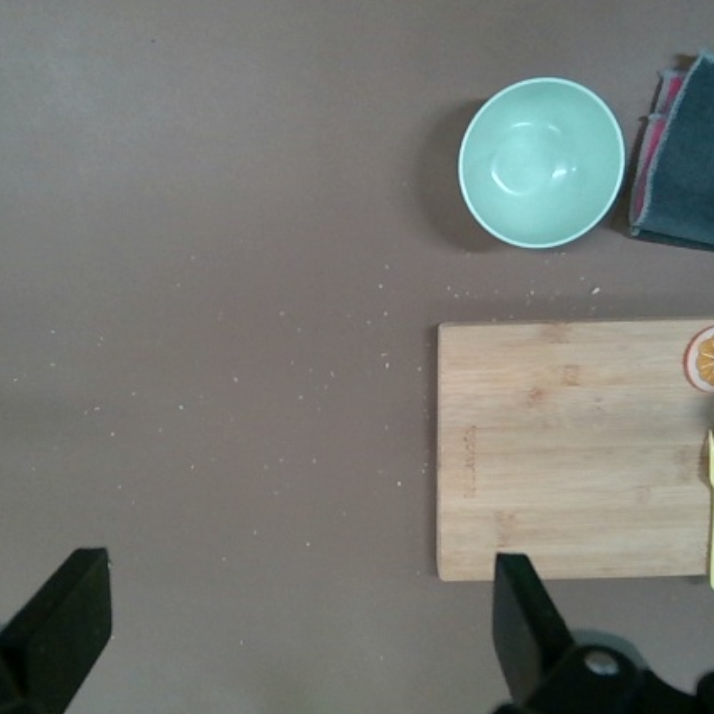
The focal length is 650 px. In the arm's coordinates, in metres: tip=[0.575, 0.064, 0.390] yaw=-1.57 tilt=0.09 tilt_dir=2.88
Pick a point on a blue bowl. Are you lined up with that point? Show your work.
Blue bowl: pixel (543, 143)
Where the gripper would land: (343, 309)
Offset right in the image ≈ 0.155 m
Offset up in the image ≈ 0.132 m
Image right, in the arm's axes = (cos(yaw), sin(yaw)) = (cos(-1.57), sin(-1.57)) = (0.001, -1.000)
Image up, in the arm's axes = (-sin(yaw), cos(yaw)) = (1.000, 0.001)
Move = offset right · image right + offset up · image up = 0.155 · (0.001, -1.000) + 0.132 · (1.000, 0.001) = (0.132, -0.155) m
Goal = tip + move = (0.575, 0.064) + (0.132, -0.155) = (0.707, -0.091) m
Length of the move = √(0.132² + (-0.155)²) = 0.204 m
Lined up (within 0.02 m)? 0.204 ≥ 0.02, so no
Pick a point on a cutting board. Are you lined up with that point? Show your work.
Cutting board: pixel (573, 425)
Where the gripper would land: (343, 309)
Offset right in the image ≈ 0.194 m
Offset up in the image ≈ -0.099 m
Image right, in the arm's axes = (cos(yaw), sin(yaw)) = (cos(-1.57), sin(-1.57)) = (0.001, -1.000)
Image up, in the arm's axes = (-sin(yaw), cos(yaw)) = (1.000, 0.001)
Move = offset right · image right + offset up · image up = 0.194 · (0.001, -1.000) + (-0.099) · (1.000, 0.001) = (-0.099, -0.194) m
Goal = tip + move = (0.575, 0.064) + (-0.099, -0.194) = (0.476, -0.130) m
Length of the move = √((-0.099)² + (-0.194)²) = 0.218 m
Lined up (within 0.02 m)? 0.218 ≥ 0.02, so no
